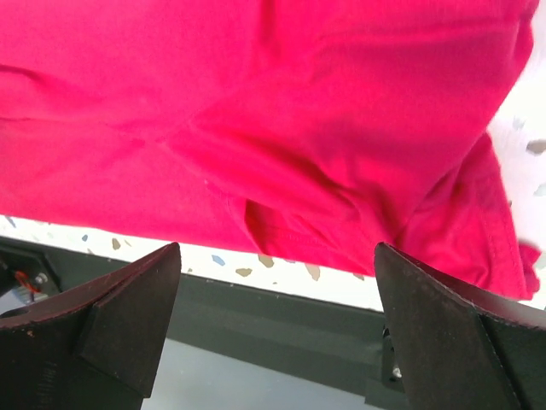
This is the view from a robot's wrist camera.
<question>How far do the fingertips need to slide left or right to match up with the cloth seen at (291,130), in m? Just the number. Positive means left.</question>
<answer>-0.008</answer>
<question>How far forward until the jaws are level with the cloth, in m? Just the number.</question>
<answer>0.078</answer>
